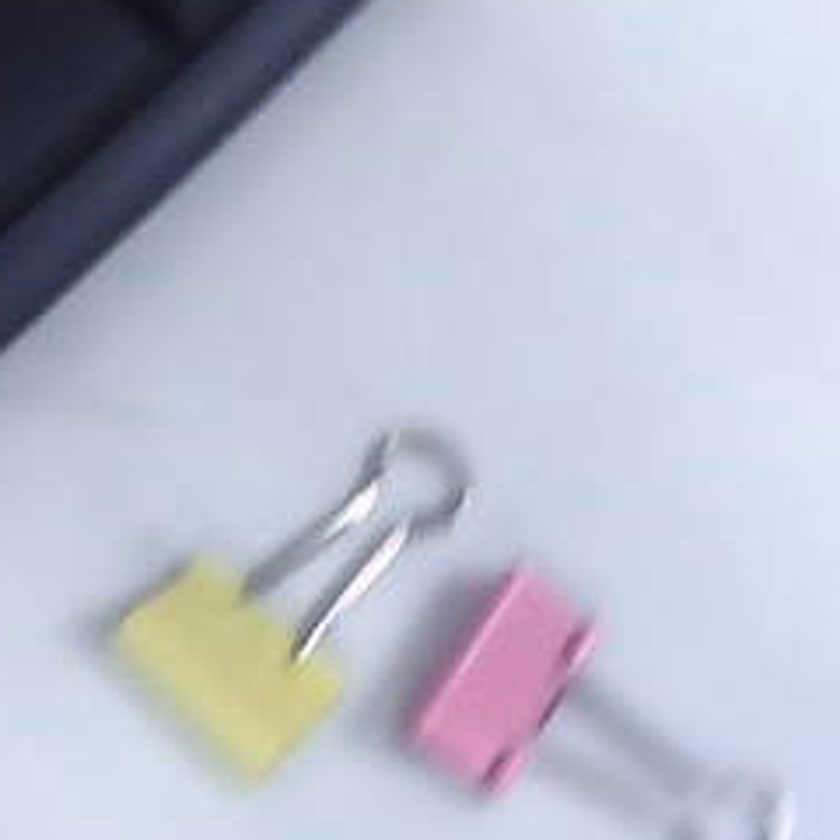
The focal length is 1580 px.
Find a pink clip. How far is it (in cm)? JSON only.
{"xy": [502, 684], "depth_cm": 19.6}
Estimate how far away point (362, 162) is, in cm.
22.5
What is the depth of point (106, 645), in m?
0.198
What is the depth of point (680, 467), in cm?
21.4
